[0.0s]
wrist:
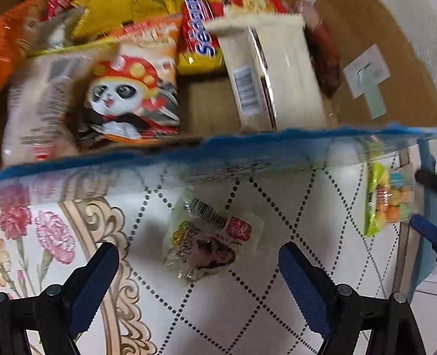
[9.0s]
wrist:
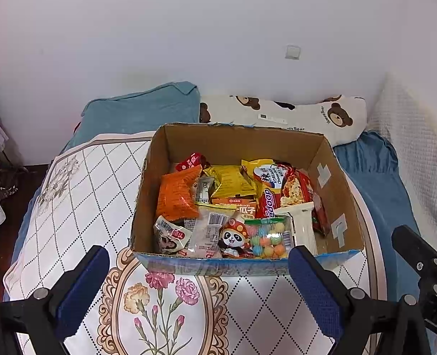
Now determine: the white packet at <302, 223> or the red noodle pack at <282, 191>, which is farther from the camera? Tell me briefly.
The red noodle pack is the farther one.

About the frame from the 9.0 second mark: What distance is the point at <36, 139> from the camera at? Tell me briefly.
The depth is 50.3 in.

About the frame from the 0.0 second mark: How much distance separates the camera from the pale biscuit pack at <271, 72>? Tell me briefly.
Its depth is about 4.9 in.

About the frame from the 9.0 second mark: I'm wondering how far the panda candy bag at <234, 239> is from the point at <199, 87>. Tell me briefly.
About 39.3 in.

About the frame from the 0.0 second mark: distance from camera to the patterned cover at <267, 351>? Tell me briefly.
The depth is 5.9 in.

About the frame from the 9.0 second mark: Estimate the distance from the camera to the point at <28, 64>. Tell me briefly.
Roughly 33.0 in.

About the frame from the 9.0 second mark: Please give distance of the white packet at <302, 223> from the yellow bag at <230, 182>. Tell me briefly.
Straight line: 5.6 in.

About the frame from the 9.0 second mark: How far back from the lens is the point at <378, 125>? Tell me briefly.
I'd estimate 43.3 in.

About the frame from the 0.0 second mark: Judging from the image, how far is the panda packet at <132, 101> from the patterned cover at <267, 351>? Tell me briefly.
About 9.2 in apart.

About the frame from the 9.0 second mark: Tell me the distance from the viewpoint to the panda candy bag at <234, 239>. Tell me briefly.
Approximately 13.3 in.

